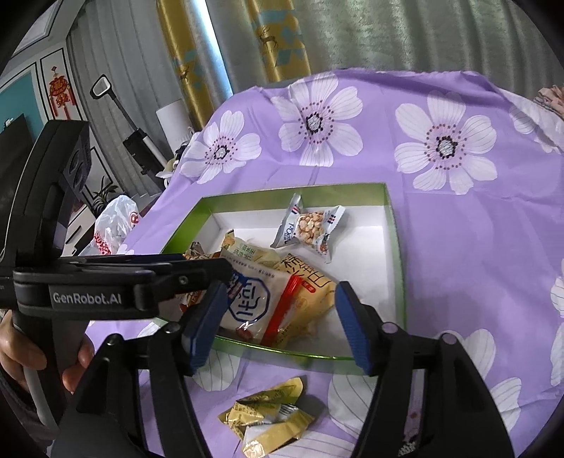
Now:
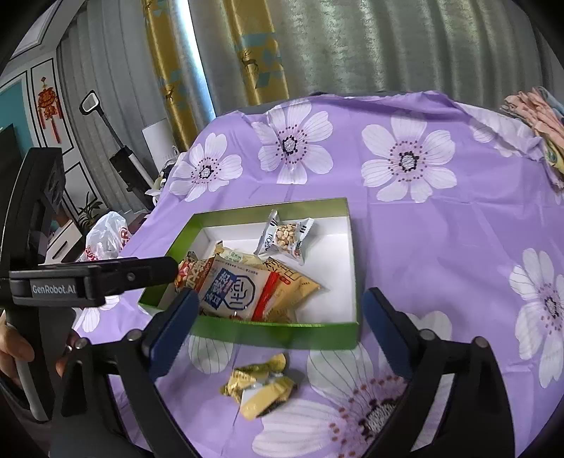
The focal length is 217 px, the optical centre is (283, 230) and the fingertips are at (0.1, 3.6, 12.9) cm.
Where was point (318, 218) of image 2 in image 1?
[350, 206]
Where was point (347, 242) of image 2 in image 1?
[383, 237]
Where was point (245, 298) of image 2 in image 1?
[256, 309]
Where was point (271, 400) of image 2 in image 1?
[282, 443]
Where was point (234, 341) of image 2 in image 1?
[241, 357]
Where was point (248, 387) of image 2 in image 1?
[253, 424]
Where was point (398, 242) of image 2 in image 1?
[440, 240]
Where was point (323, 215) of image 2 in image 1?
[356, 203]
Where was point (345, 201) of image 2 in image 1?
[384, 187]
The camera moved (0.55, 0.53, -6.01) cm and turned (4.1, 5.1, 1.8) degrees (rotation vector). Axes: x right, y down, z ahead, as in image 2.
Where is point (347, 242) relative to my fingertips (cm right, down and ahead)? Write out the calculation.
Match in image 1: (383, 237)
Lens distortion: too large to triangulate
Depth by eye ≈ 33.4 cm
Right of the camera ≈ 10.2 cm
Down from the camera ≈ 2.0 cm
From the fingertips = (right, down, depth) - fingertips = (10.2, 2.0, 33.4) - (0.1, 3.6, 12.9) = (10.1, -1.6, 20.5) cm
Is that point where the fingertips would close? no
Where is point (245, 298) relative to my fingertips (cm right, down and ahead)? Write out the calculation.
Match in image 1: (256, 309)
Lens distortion: small
Corrected for the turn = (256, 309) rotated by (-4.1, -5.1, -1.8) degrees = (238, 330)
Shift in y = 330 - 298 = 32 px
Pixels from centre = 330 - 230 = 100 px
Depth = (focal length · move down - pixels from centre · move ahead) / shift = (217 · 0.53 - 100 · (-6.01)) / 32 = (115.01 - (-601)) / 32 = 716.01 / 32 = 22.4 cm
Right of the camera ≈ -4.1 cm
Down from the camera ≈ 7.4 cm
From the fingertips = (right, down, depth) - fingertips = (-4.1, 7.4, 22.4) - (0.1, 3.6, 12.9) = (-4.2, 3.8, 9.5) cm
Is that point where the fingertips would close? no
